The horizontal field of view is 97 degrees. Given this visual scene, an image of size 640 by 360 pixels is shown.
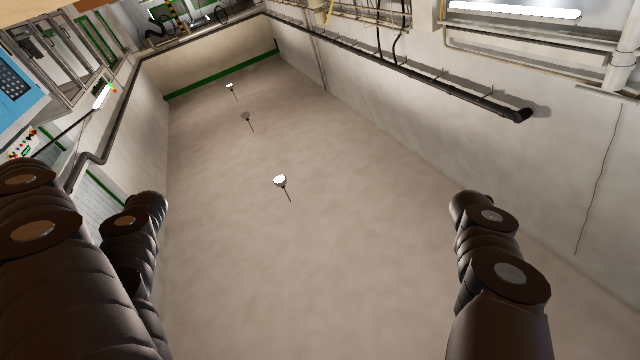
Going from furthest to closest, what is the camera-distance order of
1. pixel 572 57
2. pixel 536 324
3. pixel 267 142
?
pixel 267 142 → pixel 572 57 → pixel 536 324

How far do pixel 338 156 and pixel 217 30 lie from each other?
10004 mm

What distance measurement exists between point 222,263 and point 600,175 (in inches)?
236.70

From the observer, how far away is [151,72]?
521.29 inches

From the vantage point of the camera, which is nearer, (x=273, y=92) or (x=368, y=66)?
(x=368, y=66)

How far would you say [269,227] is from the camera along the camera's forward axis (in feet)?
20.36

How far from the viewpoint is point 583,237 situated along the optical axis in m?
3.69

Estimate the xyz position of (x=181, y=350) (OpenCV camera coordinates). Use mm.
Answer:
(-2287, 2815, 4698)

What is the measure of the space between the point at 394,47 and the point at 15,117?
519.7 centimetres

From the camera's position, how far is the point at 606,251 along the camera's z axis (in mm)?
3488

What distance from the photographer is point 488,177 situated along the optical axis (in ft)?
15.73

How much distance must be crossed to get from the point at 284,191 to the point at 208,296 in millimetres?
2784

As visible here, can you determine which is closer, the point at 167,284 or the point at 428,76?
the point at 428,76

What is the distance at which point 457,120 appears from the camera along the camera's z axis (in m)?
4.84

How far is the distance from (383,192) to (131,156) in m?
6.43

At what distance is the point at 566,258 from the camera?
409.3 cm

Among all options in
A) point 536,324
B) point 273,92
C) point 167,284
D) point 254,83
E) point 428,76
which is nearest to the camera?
point 536,324

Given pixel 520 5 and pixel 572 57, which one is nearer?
pixel 572 57

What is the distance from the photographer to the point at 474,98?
3994mm

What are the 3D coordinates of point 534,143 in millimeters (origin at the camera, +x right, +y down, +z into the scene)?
(2790, -475, 3701)

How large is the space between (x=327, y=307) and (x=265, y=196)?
329.1cm

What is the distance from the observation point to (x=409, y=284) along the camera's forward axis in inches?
176.28

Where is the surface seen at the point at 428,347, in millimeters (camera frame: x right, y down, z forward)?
(1448, 2235, 3797)
